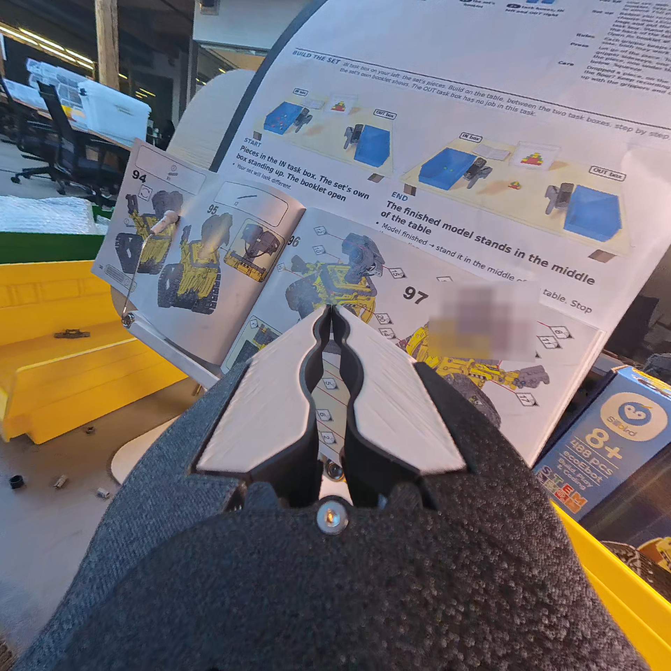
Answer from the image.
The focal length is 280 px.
If I'm looking through this camera, how far away is the spot at (x=101, y=165) (centimeters)? Just the number.

261.3

Is the spot at (x=617, y=103) at less than 6 centimetres from the camera?

no

Let me know the depth of the spot at (x=667, y=182). In centimeters, please. Just the number.

13.9

Depth reading at the spot at (x=158, y=173) (centimeters)? Just the number.

24.1

Based on this photo, what's the distance between the spot at (x=246, y=466) and the spot at (x=614, y=557) (centimeters)? Just the number.

33.9

How far do you reckon the spot at (x=617, y=103) is from the spot at (x=667, y=182) (centimeters)? Just the number.

5.4

How far back from the lens is the spot at (x=614, y=557) (centimeters)? Just the number.

23.3

